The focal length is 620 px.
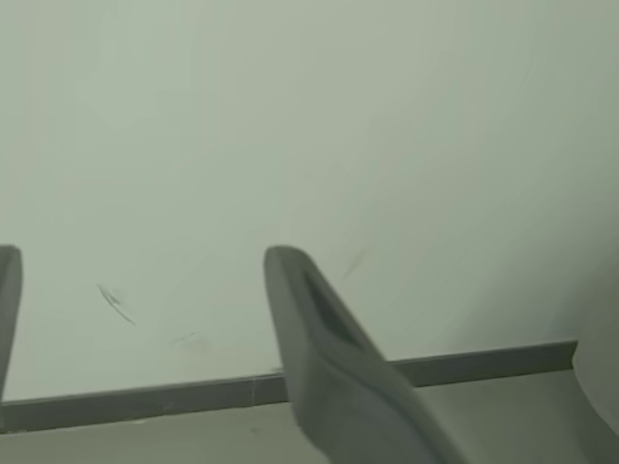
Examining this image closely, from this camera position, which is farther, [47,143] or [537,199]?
[537,199]

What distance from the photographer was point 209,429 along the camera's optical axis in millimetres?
702

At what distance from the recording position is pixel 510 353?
825 millimetres

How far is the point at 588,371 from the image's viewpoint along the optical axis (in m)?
0.663

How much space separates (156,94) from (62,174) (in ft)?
0.370

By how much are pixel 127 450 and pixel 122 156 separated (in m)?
0.339

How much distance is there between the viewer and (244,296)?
2.149ft

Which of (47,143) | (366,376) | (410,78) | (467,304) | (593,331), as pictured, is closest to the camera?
(366,376)

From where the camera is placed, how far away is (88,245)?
56.6 centimetres

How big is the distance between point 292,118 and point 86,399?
38.9cm

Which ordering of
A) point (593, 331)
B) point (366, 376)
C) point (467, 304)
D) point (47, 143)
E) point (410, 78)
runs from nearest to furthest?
point (366, 376)
point (47, 143)
point (410, 78)
point (593, 331)
point (467, 304)

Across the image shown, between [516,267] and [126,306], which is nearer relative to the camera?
[126,306]

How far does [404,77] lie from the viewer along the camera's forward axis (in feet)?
1.869

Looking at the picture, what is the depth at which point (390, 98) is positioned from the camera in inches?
22.72

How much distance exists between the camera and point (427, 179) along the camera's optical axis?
2.099ft

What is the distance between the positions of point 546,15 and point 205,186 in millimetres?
334

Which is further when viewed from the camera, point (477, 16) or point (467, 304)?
point (467, 304)

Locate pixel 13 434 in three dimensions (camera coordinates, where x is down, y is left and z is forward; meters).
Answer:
(0.233, 0.329, 0.655)

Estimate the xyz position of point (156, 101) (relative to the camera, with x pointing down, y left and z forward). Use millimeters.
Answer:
(-112, 128, 508)

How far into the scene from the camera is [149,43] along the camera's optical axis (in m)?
0.479

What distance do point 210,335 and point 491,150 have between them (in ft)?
1.113

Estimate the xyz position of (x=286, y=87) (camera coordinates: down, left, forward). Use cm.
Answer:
(-12.7, 1.9, 53.9)

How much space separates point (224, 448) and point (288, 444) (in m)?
0.070
